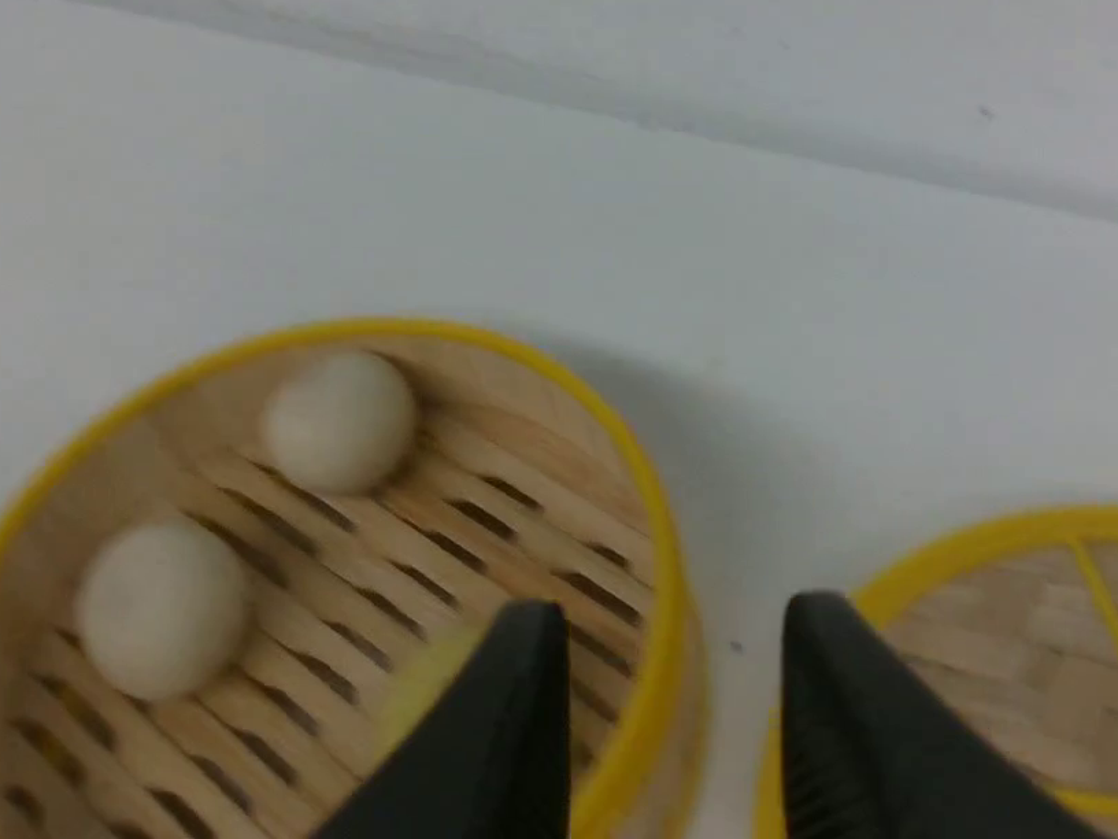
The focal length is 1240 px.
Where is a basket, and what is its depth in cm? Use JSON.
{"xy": [522, 512], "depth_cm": 42.5}
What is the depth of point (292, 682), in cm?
38.9
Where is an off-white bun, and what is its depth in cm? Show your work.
Location: (163, 601)
Edges: (105, 547), (220, 669)
Apparent span = √((220 − 105)² + (669 − 547)²) = 168 px
Actual span ≈ 5.2 cm
Distance from the camera = focal length × actual span / apparent span = 1240 × 5.2 / 168 = 38.4 cm
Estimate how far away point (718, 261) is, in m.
0.54
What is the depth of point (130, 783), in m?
0.37
